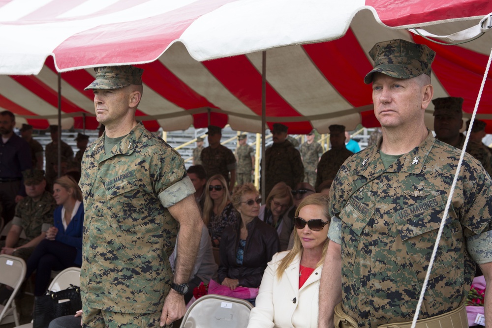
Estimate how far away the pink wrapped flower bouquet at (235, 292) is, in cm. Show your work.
Edges: (208, 286), (258, 294)
Physical size ≈ 36.2 cm
Apparent size = √((258 − 208)² + (294 − 286)²) = 51 px
Focal length ≈ 490 px
Distance from the camera = focal length × physical size ÷ apparent size = 490 × 36.2 ÷ 51 = 347.8 cm
